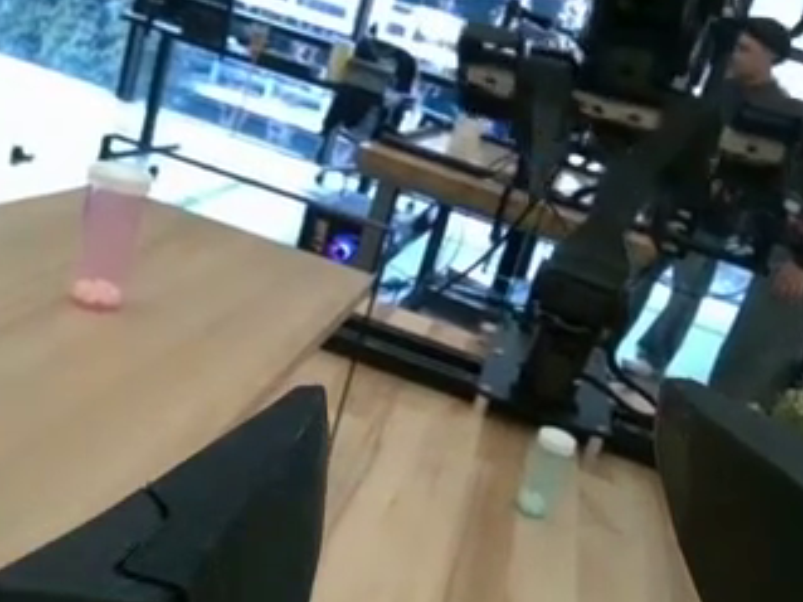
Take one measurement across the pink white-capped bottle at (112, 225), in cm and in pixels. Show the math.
Actual span ≈ 6.3 cm
Endpoints: (100, 308), (122, 163)
Span in the image = √((122 − 100)² + (308 − 163)²) = 147 px
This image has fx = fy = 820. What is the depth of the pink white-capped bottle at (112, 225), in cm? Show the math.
Depth = focal length × actual span / span in the image = 820 × 6.3 / 147 = 35.1 cm
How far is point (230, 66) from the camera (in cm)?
415.0
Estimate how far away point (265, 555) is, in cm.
7.8
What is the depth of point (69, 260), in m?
0.394
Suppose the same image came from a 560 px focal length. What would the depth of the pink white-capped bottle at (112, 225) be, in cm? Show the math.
Depth = focal length × actual span / span in the image = 560 × 6.3 / 147 = 24.0 cm
